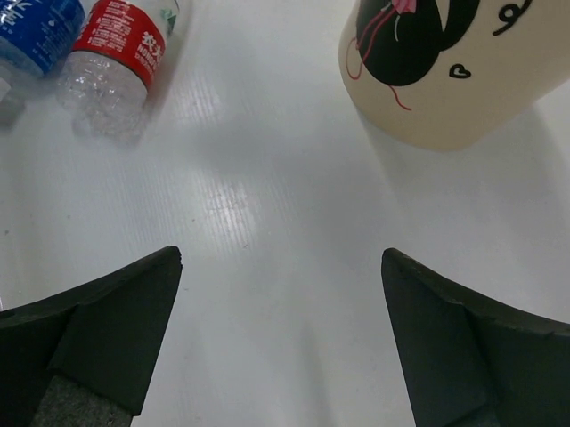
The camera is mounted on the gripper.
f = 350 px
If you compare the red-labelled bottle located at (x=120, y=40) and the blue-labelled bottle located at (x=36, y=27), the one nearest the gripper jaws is the red-labelled bottle.
